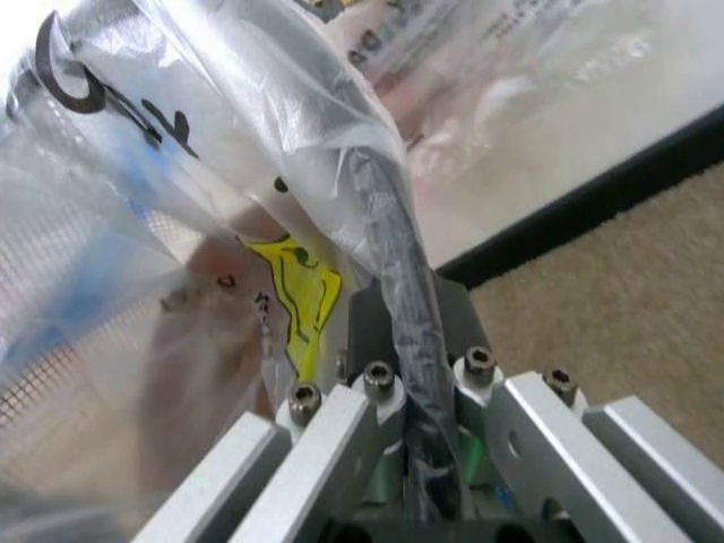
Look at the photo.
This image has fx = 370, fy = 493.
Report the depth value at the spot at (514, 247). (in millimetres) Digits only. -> 476
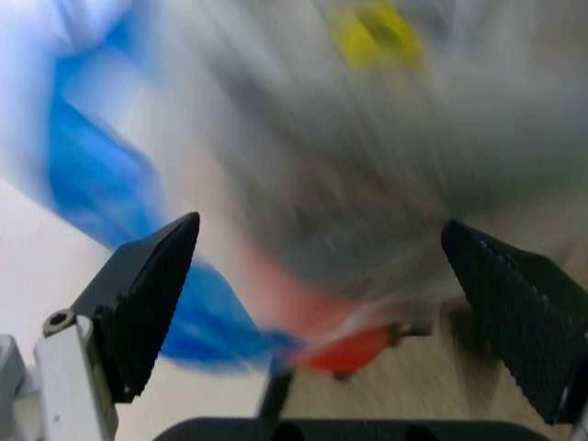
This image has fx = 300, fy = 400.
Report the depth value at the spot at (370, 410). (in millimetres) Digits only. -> 425
